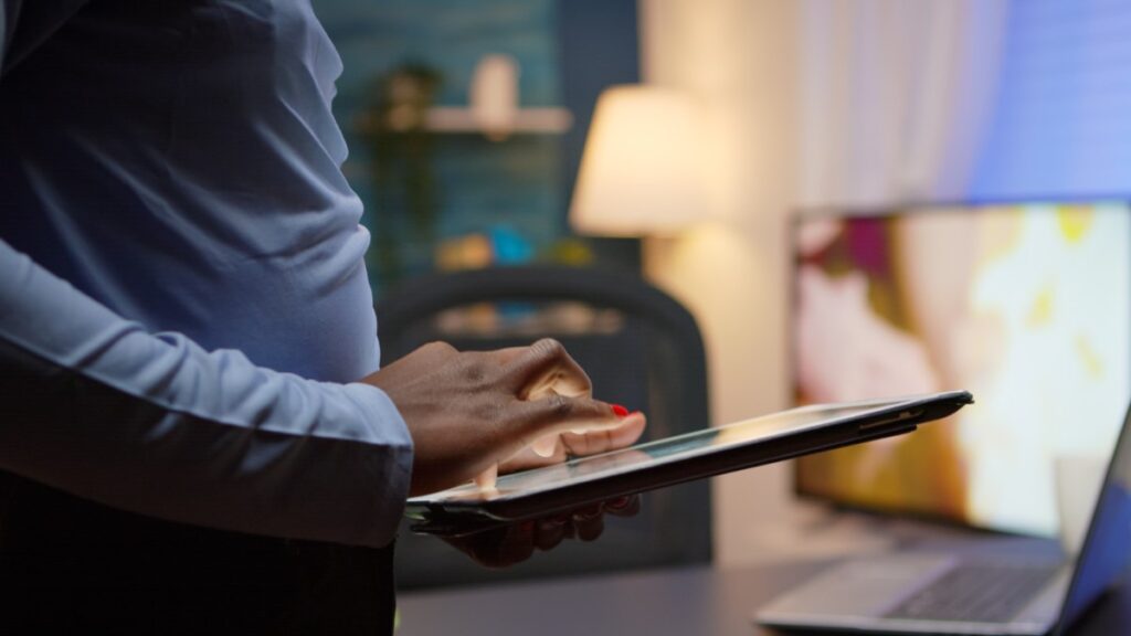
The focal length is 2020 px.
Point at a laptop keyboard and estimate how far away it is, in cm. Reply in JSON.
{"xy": [976, 593], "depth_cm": 145.9}
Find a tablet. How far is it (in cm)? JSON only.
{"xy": [672, 463], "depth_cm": 87.4}
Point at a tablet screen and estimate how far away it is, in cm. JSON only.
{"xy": [661, 449], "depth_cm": 93.6}
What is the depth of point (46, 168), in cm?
87.4
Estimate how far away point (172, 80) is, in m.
0.882
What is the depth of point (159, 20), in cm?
87.7
